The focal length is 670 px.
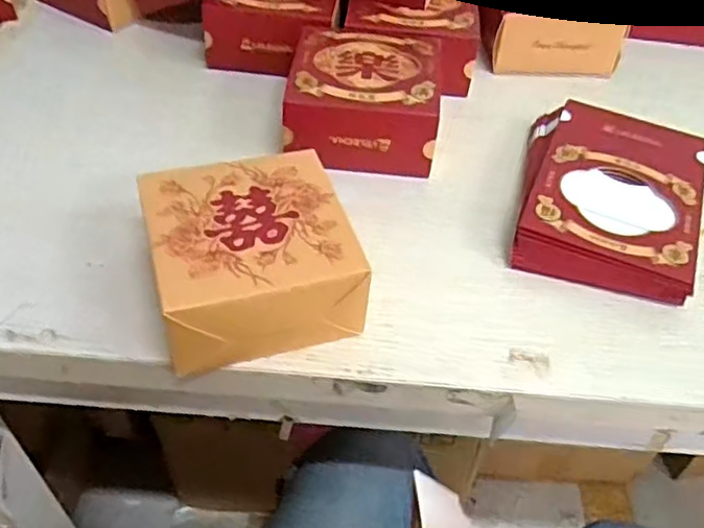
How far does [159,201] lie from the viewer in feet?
1.14

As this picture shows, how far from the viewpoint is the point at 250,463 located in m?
0.88

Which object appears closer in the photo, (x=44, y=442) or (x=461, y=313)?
(x=461, y=313)

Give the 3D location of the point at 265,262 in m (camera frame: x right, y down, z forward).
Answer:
(-0.042, -0.001, 0.324)

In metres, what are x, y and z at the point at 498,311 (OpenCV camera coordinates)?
(0.084, 0.027, 0.381)

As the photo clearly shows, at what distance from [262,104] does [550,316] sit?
0.27 meters

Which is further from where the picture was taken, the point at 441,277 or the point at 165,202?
the point at 441,277

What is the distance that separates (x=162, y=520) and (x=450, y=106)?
0.74 meters

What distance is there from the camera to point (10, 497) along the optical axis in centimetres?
53.2

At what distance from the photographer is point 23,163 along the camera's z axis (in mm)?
431

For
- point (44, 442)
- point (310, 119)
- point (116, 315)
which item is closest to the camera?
point (116, 315)

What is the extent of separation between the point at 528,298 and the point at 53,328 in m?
0.26

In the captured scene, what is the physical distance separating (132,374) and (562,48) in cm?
41.5

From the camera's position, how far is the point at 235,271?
319 mm

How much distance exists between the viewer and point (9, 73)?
51.8cm

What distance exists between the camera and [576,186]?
0.42m

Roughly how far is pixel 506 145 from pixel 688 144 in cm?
12.3

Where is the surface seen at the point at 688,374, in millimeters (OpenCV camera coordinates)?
(179, 59, 356)

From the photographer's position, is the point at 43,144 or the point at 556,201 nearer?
the point at 556,201

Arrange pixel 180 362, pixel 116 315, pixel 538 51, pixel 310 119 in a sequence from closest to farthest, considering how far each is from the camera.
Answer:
pixel 180 362 < pixel 116 315 < pixel 310 119 < pixel 538 51

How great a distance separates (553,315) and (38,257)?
0.30 m

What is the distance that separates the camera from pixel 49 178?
0.42m

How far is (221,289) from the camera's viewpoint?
31.1 cm
